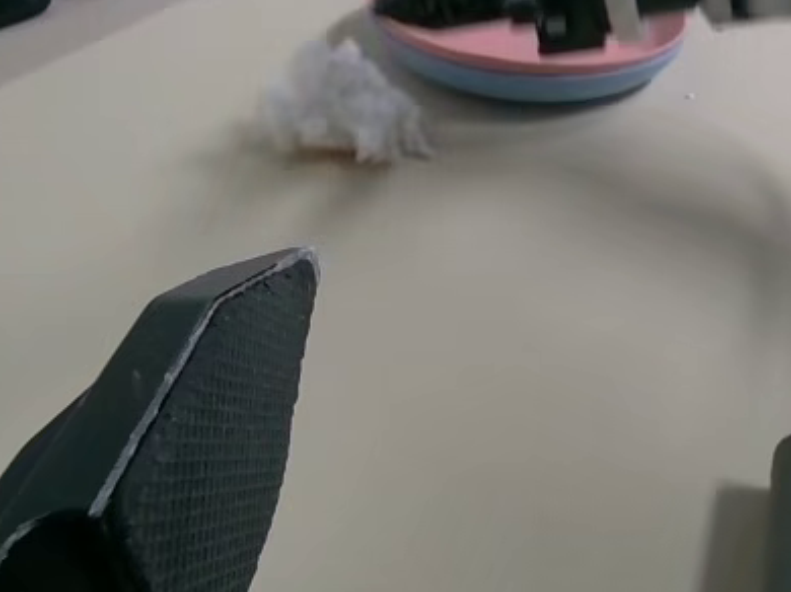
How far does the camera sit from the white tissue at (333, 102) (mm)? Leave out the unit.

366

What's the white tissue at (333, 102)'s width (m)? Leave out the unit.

0.073

